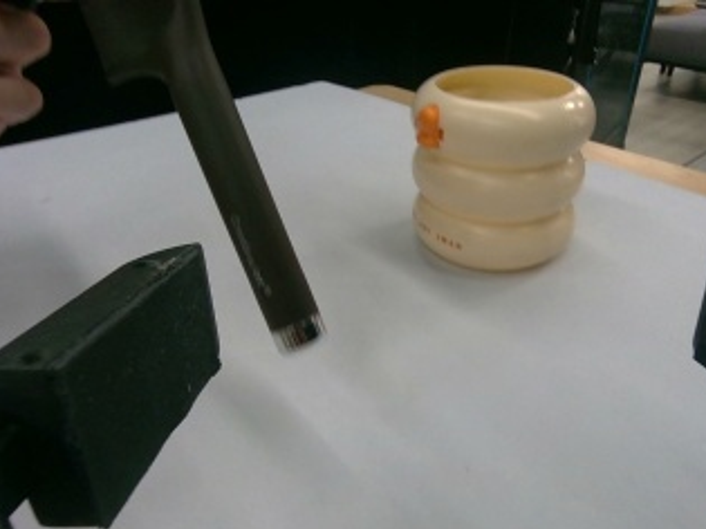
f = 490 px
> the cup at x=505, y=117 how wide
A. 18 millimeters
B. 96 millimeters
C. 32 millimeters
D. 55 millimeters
B.
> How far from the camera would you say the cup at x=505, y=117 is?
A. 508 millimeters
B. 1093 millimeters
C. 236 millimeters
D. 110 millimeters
C.
